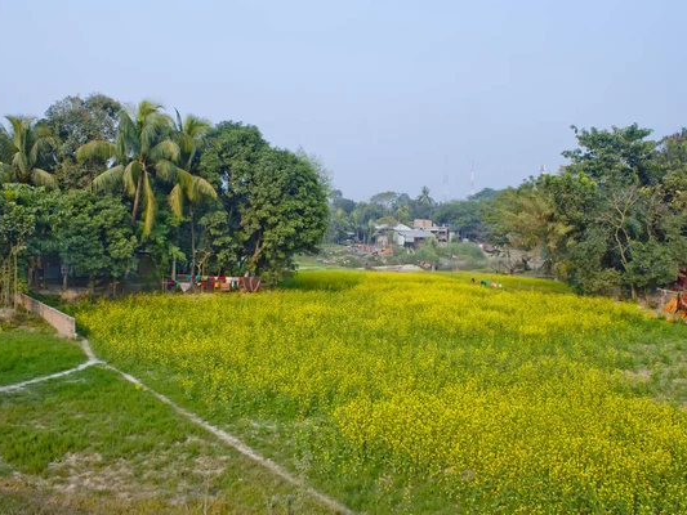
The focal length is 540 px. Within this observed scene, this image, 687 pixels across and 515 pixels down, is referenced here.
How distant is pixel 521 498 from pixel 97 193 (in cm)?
2153

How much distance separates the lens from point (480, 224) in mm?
77327

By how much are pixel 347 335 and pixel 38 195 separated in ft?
38.0

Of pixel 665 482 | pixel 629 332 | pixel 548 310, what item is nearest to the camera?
pixel 665 482

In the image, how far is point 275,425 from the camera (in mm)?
9504

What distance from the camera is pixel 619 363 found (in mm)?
13951

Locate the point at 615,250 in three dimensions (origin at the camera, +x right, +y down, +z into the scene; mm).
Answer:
(13496, -351, 26480)

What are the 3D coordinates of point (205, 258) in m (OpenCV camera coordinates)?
(-6.62, 0.03, 25.92)

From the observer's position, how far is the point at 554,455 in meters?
7.55

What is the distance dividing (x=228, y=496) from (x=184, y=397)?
13.2ft

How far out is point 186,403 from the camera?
34.7ft

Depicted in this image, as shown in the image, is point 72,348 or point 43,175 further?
point 43,175

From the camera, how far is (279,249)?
2600 cm

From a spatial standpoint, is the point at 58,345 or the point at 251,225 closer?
the point at 58,345

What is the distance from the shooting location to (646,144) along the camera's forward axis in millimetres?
29244

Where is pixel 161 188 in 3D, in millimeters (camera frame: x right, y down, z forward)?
(-8615, -3269, 25638)

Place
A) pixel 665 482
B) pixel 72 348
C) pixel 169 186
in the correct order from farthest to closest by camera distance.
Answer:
pixel 169 186, pixel 72 348, pixel 665 482

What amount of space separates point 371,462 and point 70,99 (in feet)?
75.0

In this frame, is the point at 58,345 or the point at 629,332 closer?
the point at 58,345

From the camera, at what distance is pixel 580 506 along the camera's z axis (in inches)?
264

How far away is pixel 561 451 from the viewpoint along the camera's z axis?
304 inches

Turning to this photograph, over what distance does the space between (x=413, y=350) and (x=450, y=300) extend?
8.46 m

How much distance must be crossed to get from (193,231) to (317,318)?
1089cm
